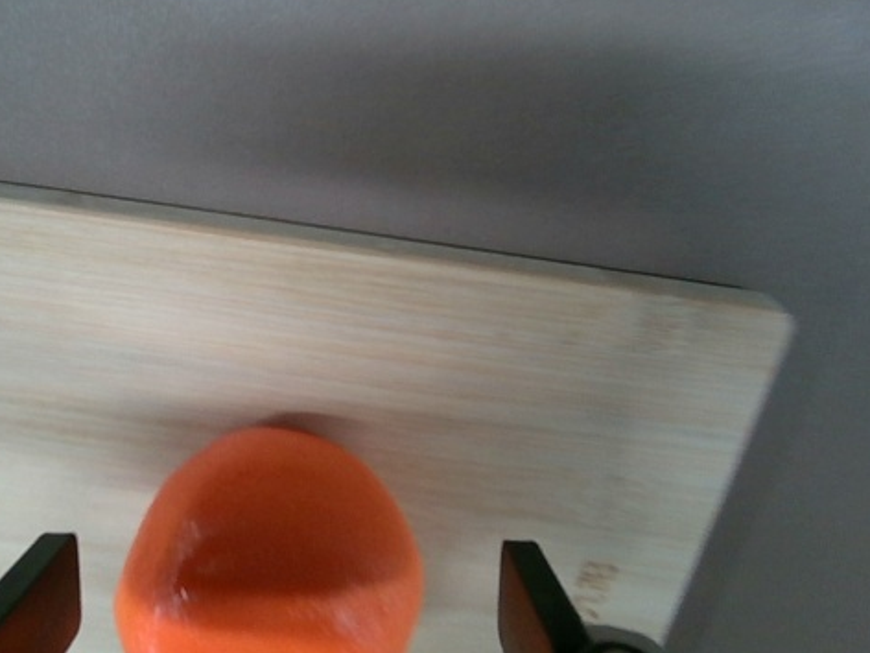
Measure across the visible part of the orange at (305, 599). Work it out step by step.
Physical size: about 6.7 cm
Opposite edges: (135, 537), (410, 637)
Size in the image = sqrt((410 - 135)^2 + (637 - 537)^2) = 293 px
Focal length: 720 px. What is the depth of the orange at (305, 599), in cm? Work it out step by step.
Distance from the camera = focal length * physical size / size in the image = 720 * 6.7 / 293 = 16.5 cm
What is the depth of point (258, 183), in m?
0.185
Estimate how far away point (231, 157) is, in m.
0.183
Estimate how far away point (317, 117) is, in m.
0.178
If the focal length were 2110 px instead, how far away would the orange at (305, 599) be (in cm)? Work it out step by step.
Distance from the camera = focal length * physical size / size in the image = 2110 * 6.7 / 293 = 48.2 cm
